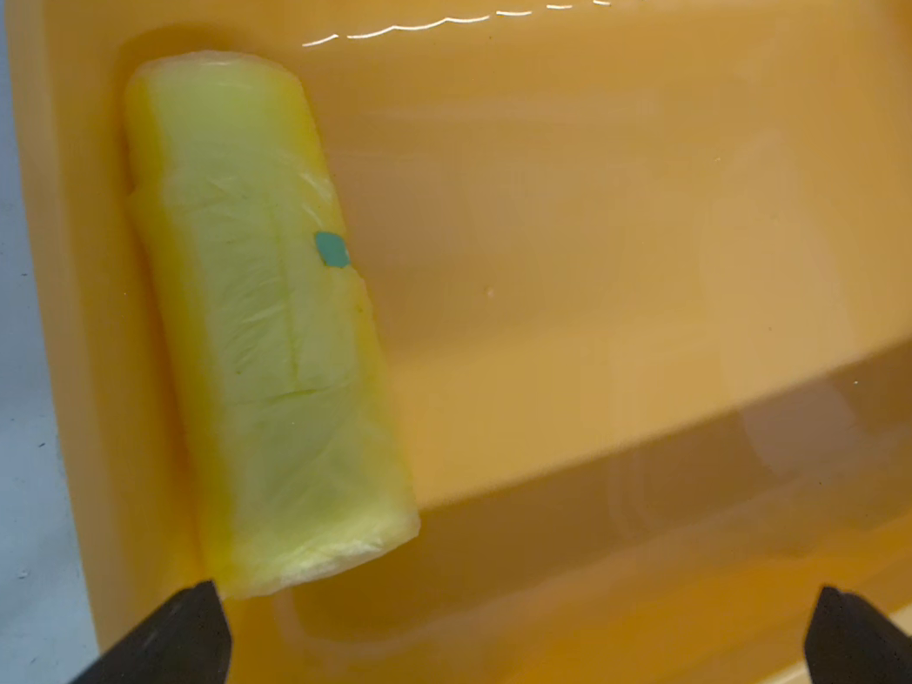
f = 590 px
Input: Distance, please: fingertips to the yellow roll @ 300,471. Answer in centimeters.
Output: 8.0 centimeters
